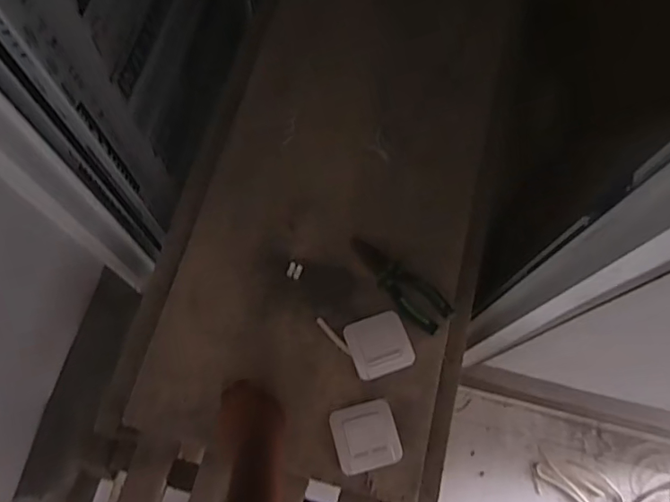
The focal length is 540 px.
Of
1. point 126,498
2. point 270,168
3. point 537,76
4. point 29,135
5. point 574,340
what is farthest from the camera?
point 574,340

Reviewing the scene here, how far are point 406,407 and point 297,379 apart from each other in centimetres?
14.7

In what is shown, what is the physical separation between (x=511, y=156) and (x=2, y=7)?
784 mm

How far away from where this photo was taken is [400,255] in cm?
77.7

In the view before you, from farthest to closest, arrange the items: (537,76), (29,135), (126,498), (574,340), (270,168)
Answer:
1. (574,340)
2. (537,76)
3. (270,168)
4. (126,498)
5. (29,135)

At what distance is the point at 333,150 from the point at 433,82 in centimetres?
26.3

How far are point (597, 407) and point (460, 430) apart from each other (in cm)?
30.5

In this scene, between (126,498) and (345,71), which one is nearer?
(126,498)

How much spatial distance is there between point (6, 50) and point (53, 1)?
7.2 cm

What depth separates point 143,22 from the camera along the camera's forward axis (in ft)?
2.466

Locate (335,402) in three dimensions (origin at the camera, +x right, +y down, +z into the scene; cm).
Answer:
(0.1, 19.8, 69.8)

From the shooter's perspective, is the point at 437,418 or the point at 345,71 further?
the point at 345,71

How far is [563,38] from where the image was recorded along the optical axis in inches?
34.75

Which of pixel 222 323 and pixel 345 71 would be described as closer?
pixel 222 323

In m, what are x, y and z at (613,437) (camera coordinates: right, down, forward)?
(0.658, 0.444, 1.290)

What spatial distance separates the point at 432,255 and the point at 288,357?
0.251m

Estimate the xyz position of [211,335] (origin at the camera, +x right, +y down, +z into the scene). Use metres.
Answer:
(-0.167, 0.114, 0.717)

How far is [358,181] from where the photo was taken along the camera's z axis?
0.826 meters

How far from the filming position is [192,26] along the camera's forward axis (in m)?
0.907

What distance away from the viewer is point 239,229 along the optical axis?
2.562ft

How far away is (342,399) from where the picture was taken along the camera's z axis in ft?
2.296

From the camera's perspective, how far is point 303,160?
830mm

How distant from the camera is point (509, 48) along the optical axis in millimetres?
936
